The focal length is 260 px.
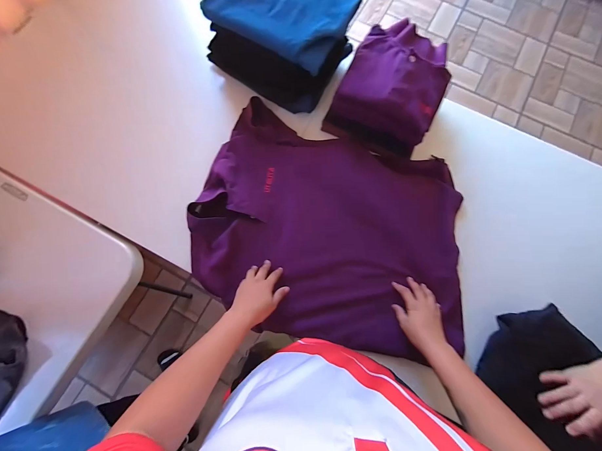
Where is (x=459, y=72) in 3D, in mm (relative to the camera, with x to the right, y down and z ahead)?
(964, -934, 1578)

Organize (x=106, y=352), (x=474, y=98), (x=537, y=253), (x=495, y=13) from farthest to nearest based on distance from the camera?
1. (x=495, y=13)
2. (x=474, y=98)
3. (x=106, y=352)
4. (x=537, y=253)

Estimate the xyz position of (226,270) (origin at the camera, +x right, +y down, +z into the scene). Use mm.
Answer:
(-168, 101, 577)

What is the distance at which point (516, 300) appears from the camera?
813 mm

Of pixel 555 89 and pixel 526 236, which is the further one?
pixel 555 89

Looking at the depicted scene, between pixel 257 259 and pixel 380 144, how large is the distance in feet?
1.35

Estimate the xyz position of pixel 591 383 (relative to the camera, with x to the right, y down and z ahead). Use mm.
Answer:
(498, 272, 445)

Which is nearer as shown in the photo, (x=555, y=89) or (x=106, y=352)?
(x=106, y=352)

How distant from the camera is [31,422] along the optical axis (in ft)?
1.74

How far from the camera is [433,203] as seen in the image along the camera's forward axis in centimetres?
63.7

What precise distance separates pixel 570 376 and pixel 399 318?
0.988 feet

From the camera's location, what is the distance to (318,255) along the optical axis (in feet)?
2.09

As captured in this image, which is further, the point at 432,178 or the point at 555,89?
the point at 555,89

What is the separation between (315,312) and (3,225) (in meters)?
0.78

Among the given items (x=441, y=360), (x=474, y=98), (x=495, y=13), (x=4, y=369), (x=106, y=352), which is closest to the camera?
(x=441, y=360)

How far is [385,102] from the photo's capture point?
0.55 meters

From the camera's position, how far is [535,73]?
65.36 inches

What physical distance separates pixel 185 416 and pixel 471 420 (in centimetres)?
40.3

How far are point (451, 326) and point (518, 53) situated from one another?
2.05 meters

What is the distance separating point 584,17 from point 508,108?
0.95m

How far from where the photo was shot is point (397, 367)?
54.6cm

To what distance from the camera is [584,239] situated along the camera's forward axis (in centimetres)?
70.6

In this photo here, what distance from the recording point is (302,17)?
1.766 feet
